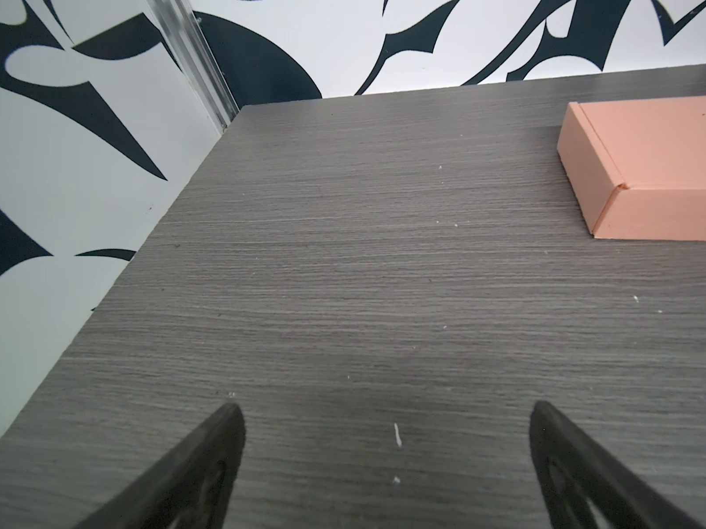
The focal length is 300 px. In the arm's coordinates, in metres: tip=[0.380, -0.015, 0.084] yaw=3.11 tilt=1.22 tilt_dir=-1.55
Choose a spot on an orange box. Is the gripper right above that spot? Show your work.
Orange box: pixel (679, 168)
Where the gripper would land: (399, 467)
Gap right in the picture ≈ 0.185 m
Gap up in the picture ≈ 0.134 m
Picture right, in the arm's axes = (cos(yaw), sin(yaw)) = (cos(3.11), sin(3.11)) = (-1.000, 0.032)
Picture up, in the arm's axes = (-sin(yaw), cos(yaw)) = (-0.032, -1.000)
Move = gap right × picture right + gap up × picture up = 0.185 × (-1.000, 0.032) + 0.134 × (-0.032, -1.000) = (-0.189, -0.128) m
Goal = tip + move = (0.380, -0.015) + (-0.189, -0.128) = (0.191, -0.143) m
Distance to move = √((-0.189)² + (-0.128)²) = 0.228 m
Lined up (within 0.02 m)? 0.228 ≥ 0.02, so no
